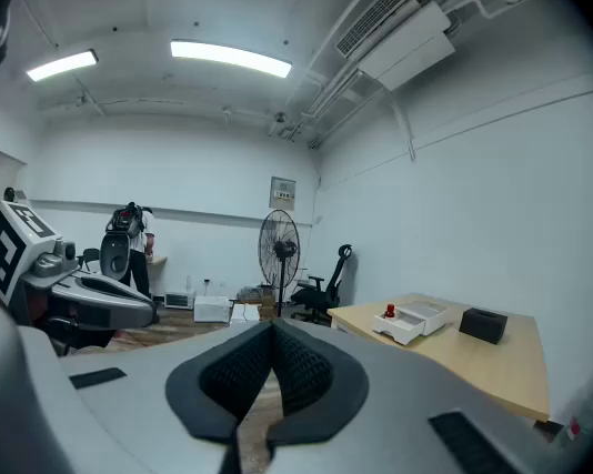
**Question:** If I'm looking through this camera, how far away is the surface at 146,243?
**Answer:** Depth: 142.4 cm.

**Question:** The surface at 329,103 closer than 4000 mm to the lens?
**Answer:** yes

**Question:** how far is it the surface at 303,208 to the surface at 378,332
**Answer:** Looks like 248.4 cm.

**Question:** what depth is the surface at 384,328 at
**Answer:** Its depth is about 59.8 cm.

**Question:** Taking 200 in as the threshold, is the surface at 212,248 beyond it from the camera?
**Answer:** no

